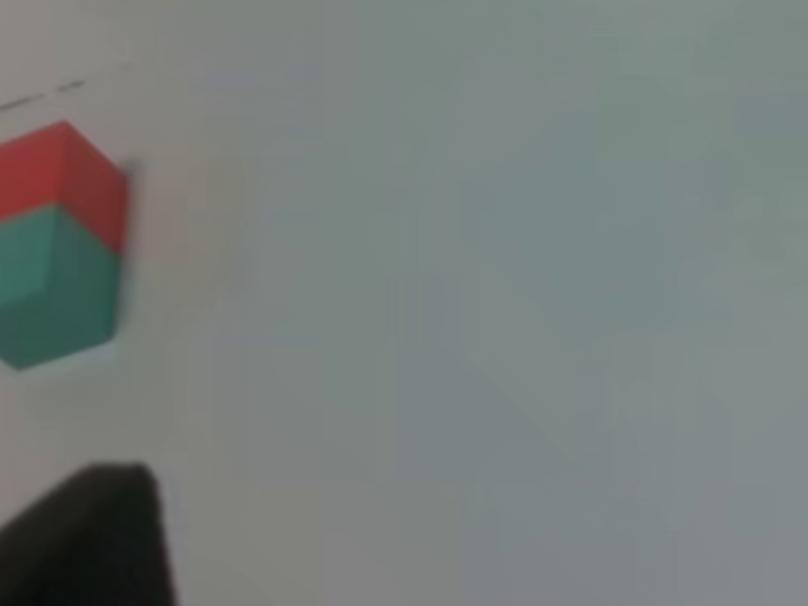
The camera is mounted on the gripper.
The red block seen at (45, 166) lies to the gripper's left.
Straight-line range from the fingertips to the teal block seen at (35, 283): 37.9 cm.
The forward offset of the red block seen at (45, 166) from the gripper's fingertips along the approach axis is 34.5 cm.
